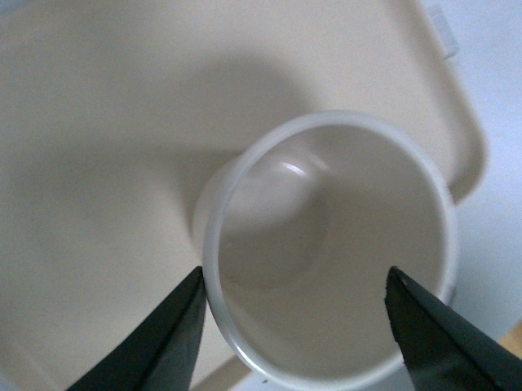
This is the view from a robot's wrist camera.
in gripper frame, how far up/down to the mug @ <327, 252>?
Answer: down 4.9 centimetres
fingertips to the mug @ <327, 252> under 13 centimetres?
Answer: yes
